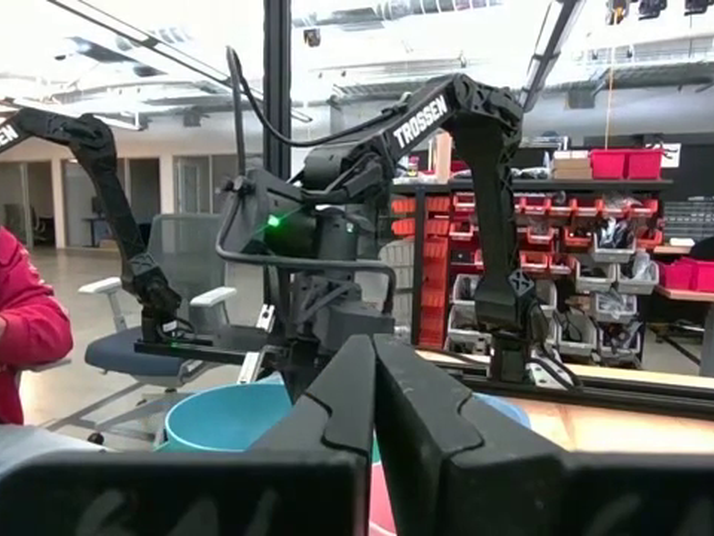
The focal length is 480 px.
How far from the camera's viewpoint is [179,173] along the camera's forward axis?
15.328 feet

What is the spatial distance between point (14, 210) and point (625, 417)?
5210 millimetres

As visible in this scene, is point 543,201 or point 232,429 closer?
point 232,429

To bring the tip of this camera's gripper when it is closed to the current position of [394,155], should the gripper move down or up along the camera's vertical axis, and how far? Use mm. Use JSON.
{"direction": "up", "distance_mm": 128}

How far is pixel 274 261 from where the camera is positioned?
15.38 inches

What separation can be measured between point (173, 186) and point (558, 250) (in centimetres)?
376.2

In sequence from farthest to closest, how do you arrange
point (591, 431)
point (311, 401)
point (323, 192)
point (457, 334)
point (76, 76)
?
point (76, 76) > point (457, 334) > point (591, 431) > point (323, 192) > point (311, 401)

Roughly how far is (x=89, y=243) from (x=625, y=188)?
426.6 cm

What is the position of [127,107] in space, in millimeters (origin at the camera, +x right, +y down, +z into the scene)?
(-2284, -1585, 4580)

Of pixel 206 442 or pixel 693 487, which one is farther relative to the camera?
pixel 206 442

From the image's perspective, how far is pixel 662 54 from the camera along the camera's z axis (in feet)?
13.454

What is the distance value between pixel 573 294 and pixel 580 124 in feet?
9.473

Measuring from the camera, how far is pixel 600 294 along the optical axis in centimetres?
209.7

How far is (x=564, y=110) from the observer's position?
4532mm

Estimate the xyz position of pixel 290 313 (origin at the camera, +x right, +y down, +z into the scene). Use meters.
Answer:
(-0.059, 0.040, 0.419)

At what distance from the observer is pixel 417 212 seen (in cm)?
266.9

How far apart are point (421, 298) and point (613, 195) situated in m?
1.070

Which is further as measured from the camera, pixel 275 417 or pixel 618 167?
pixel 618 167

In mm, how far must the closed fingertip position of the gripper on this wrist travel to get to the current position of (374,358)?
19

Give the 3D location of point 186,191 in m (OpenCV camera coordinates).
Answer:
(-1.710, -0.764, 4.677)

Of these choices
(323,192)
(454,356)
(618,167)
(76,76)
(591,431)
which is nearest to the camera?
(323,192)

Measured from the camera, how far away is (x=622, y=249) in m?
2.030

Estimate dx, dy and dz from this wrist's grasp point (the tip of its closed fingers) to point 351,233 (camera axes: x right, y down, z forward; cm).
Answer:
(-0.8, -4.9, 30.9)

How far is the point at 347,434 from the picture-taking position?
61 mm

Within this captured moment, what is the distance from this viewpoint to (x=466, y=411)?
0.226 feet

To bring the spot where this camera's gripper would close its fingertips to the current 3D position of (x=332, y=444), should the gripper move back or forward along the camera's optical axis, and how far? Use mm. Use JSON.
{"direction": "back", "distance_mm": 51}

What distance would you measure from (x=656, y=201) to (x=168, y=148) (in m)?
4.159
